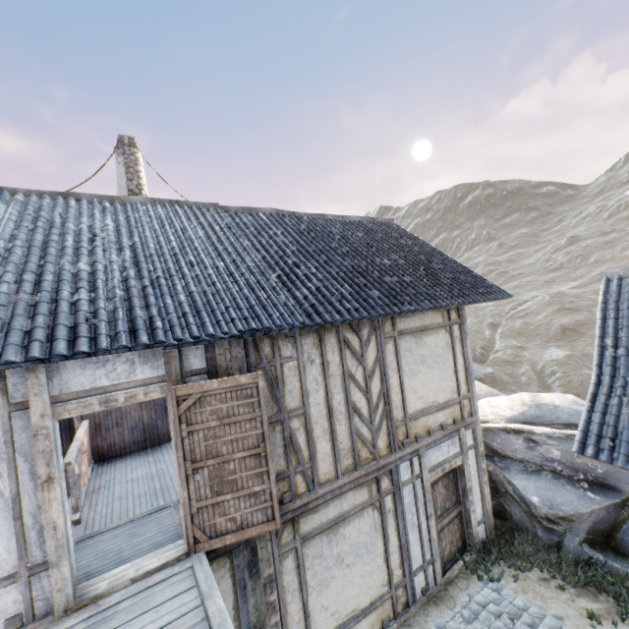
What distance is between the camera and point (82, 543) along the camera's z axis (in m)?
4.87

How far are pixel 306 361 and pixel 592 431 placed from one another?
4933 mm

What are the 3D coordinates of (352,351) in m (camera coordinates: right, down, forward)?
(0.70, 0.68, 5.81)

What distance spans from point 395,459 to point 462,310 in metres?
3.92

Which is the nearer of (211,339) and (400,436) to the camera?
(211,339)

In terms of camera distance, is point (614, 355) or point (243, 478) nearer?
point (243, 478)

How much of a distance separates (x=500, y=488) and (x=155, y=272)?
31.9ft

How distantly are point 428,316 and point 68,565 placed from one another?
6.93 metres

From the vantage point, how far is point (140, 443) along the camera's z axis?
335 inches

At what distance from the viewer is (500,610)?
19.5 ft

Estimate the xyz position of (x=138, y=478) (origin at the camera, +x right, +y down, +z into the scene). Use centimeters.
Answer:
(-384, 356, 684)

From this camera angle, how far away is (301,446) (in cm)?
516

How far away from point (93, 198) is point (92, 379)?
437cm

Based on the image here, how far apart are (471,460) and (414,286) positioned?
4.41m

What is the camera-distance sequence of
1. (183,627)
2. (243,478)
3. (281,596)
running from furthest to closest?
(281,596) > (243,478) > (183,627)

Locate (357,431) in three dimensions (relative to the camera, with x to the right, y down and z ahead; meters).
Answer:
(0.78, 2.14, 5.73)

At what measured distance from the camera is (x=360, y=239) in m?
8.45

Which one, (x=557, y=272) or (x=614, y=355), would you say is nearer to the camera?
(x=614, y=355)

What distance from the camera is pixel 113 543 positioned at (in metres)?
4.77

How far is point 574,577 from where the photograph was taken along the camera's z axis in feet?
20.3

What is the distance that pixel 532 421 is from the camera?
350 inches

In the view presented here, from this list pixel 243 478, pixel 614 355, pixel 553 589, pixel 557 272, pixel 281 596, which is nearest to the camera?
pixel 243 478

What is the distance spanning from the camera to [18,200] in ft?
17.9
